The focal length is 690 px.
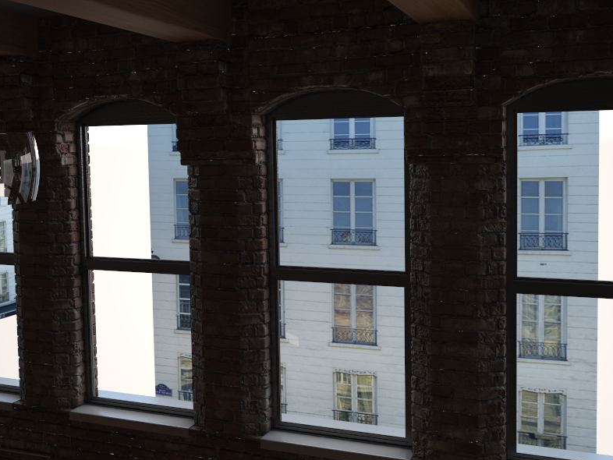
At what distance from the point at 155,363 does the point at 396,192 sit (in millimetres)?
2081

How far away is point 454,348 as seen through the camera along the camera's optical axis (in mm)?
3853

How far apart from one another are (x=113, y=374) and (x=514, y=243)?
2.92 m

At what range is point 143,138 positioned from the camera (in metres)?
4.71

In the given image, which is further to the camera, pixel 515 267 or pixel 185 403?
pixel 185 403

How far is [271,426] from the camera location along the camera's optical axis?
4.52m

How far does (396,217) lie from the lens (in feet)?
13.4

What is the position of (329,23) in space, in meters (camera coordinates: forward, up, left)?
(3.87, 1.18, -0.13)

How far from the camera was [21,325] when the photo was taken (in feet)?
16.6

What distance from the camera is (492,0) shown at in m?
3.52

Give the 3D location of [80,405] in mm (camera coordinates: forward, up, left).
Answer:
(5029, -1234, 1595)

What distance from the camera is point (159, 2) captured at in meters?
3.41

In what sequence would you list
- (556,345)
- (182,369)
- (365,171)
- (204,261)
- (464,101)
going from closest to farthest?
(464,101) → (556,345) → (365,171) → (204,261) → (182,369)

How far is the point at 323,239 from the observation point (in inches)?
169

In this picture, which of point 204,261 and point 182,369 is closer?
point 204,261

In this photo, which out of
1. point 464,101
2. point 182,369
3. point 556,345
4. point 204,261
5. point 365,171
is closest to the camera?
point 464,101

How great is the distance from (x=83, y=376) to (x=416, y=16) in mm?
3436

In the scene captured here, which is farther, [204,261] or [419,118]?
[204,261]

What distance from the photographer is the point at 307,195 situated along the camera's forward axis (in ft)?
14.1

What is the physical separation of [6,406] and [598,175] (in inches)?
170

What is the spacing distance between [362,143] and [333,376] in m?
1.46

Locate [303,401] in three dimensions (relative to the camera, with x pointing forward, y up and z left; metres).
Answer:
(4.44, -1.08, 0.02)

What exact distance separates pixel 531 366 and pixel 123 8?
2.84 m
